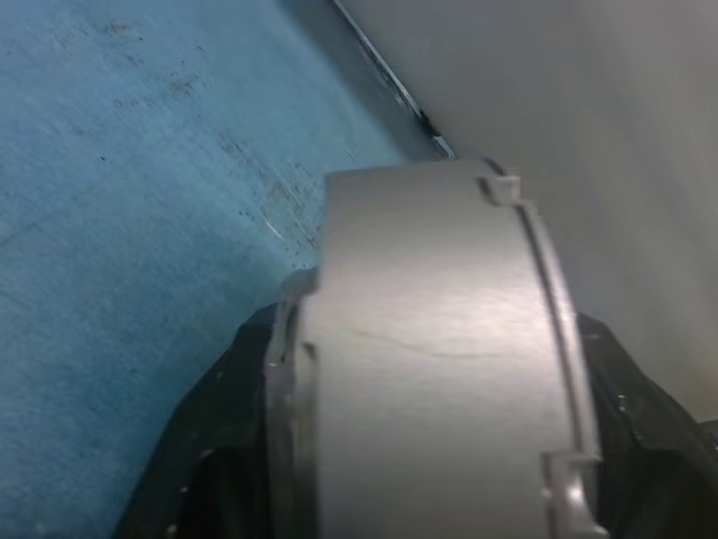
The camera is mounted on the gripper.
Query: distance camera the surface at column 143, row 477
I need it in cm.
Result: approximately 6.3 centimeters
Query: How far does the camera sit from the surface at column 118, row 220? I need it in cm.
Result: approximately 10.9 centimeters
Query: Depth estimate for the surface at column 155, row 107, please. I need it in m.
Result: approximately 0.146 meters
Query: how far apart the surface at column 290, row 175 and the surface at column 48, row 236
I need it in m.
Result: approximately 0.118 meters
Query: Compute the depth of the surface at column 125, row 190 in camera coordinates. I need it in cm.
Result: approximately 11.5 centimeters
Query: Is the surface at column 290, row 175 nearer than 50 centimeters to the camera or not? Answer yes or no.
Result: yes
